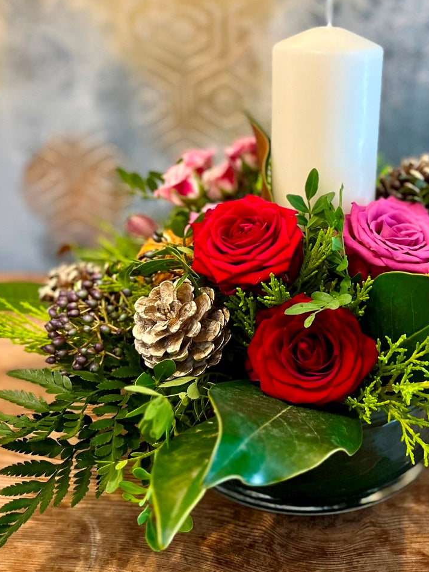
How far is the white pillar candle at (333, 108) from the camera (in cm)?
50.5
